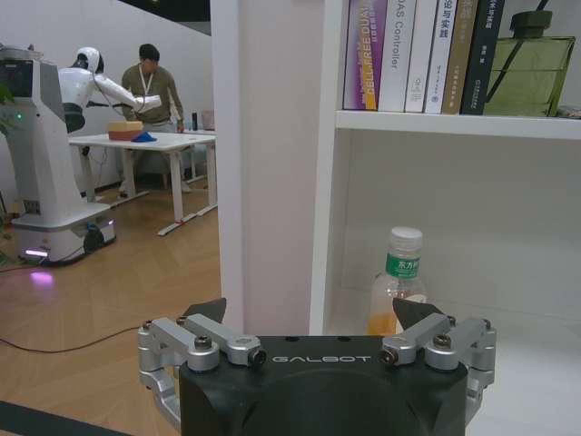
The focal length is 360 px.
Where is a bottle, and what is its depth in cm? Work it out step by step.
Position in the image: (400, 282)
Edges: (375, 279), (422, 284)
Apparent size = √((422 − 375)² + (284 − 279)²) = 47 px
True size ≈ 5.9 cm
Depth = focal length × true size / apparent size = 360 × 5.9 / 47 = 45.2 cm
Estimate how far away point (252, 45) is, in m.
0.63
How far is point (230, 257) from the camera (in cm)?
75.5
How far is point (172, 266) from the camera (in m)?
2.40
